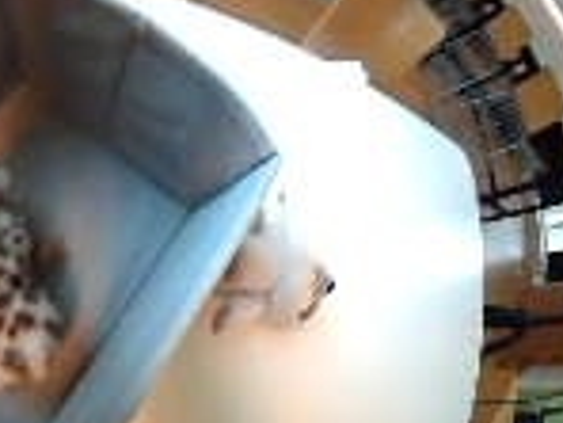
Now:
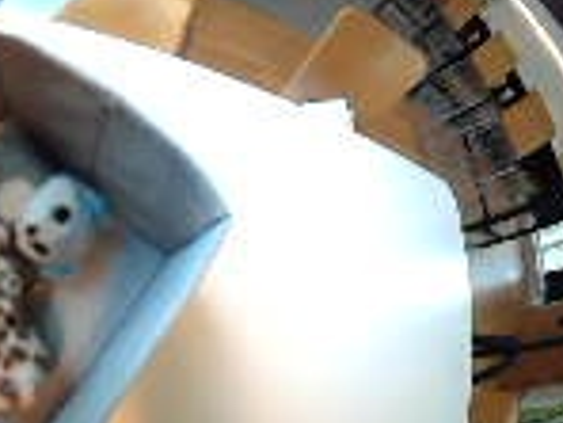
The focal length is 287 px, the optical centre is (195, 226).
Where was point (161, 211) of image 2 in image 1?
[192, 154]
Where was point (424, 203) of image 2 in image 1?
[440, 170]
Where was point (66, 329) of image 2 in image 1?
[80, 291]
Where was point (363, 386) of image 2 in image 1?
[379, 353]
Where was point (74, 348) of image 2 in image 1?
[89, 312]
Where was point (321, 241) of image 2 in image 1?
[343, 202]
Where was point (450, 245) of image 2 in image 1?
[462, 214]
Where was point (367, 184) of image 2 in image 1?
[386, 147]
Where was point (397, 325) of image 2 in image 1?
[413, 293]
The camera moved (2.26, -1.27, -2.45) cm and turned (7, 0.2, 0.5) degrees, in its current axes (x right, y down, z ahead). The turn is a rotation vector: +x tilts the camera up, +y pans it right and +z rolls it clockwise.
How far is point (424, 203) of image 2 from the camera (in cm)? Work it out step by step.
Match in image 1: (440, 170)
Lens distortion: too large to triangulate
Depth ≈ 57.2 cm
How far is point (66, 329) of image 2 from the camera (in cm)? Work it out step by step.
Match in image 1: (80, 291)
Lens distortion: too large to triangulate
Depth ≈ 24.3 cm
